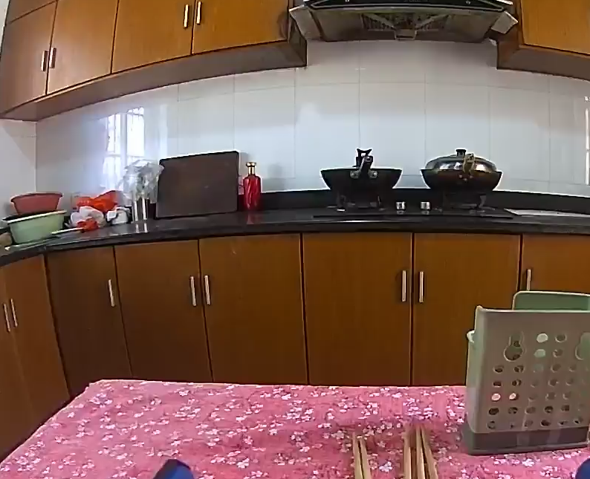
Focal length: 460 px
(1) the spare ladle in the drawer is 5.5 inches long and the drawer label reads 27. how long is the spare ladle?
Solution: 5.5 inches
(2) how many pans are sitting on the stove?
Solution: two
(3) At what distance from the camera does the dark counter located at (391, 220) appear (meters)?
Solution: Roughly 1.47 m.
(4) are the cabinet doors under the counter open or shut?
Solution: shut
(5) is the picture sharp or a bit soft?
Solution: a bit soft
